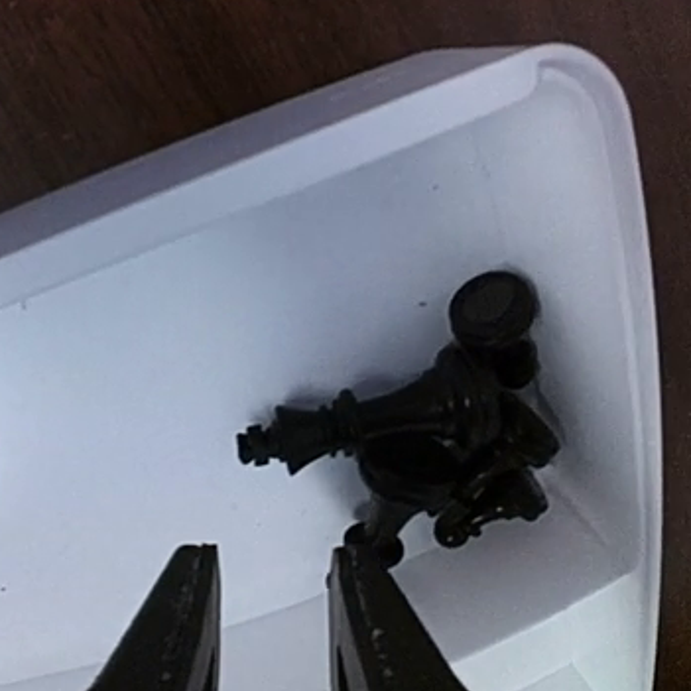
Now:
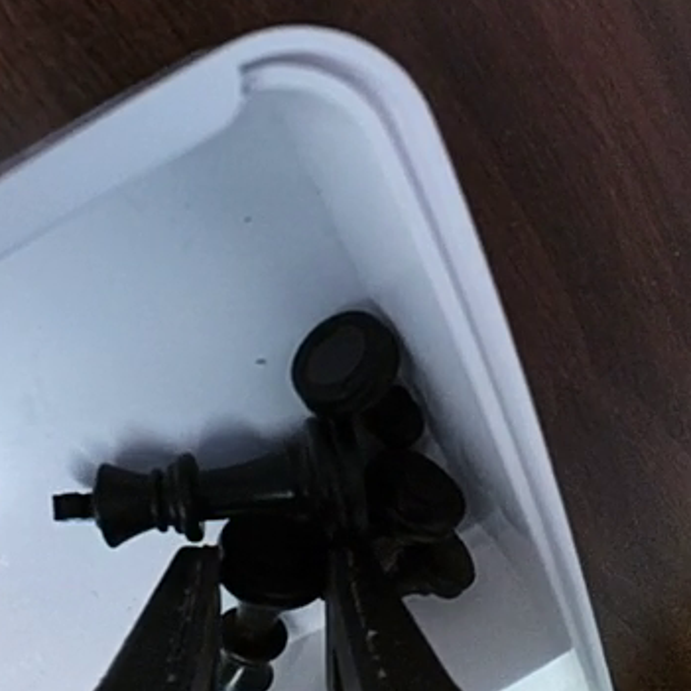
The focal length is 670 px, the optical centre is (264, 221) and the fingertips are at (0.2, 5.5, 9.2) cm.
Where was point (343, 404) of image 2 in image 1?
[489, 340]
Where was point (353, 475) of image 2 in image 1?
[489, 398]
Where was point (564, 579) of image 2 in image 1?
[647, 509]
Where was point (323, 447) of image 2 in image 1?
[466, 375]
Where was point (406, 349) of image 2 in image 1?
[535, 305]
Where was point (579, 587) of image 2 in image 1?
[657, 520]
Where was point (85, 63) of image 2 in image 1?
[329, 45]
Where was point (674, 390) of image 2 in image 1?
out of view
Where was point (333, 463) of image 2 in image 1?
[474, 388]
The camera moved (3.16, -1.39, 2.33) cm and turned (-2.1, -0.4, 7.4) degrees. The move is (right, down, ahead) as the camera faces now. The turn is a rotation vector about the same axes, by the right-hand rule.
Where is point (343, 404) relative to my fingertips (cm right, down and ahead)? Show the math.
Match in image 1: (489, 340)
Lens distortion: small
With the camera's turn undone = (489, 340) rotated by (2.1, 0.4, -7.4) degrees = (505, 285)
Disparity in x = 505 - 343 = 162 px
Pixels from centre = 505 - 264 = 241 px
Depth = (focal length * move right - pixels from centre * move ahead) / disparity = (670 * 3.16 - 241 * 2.33) / 162 = (2117.2 - 561.53) / 162 = 1555.67 / 162 = 9.6 cm
Right of the camera = (x - centre x) * depth / focal length = (343 - 264) * 9.6 / 670 = 1.1 cm
Down from the camera = (y - centre y) * depth / focal length = (404 - 221) * 9.6 / 670 = 2.6 cm
Offset = (right, down, depth) - fingertips = (1.1, 2.6, 9.6) - (0.2, 5.5, 9.2) = (0.9, -2.9, 0.4) cm
Between the fingers? no
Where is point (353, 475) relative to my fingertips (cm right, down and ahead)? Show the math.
Match in image 1: (489, 398)
Lens distortion: too large to triangulate
Estimated depth ≈ 8.9 cm
Right of the camera ≈ 1.3 cm
Down from the camera ≈ 3.6 cm
Offset = (right, down, depth) - fingertips = (1.3, 3.6, 8.9) - (0.2, 5.5, 9.2) = (1.1, -1.9, -0.3) cm
Between the fingers? no
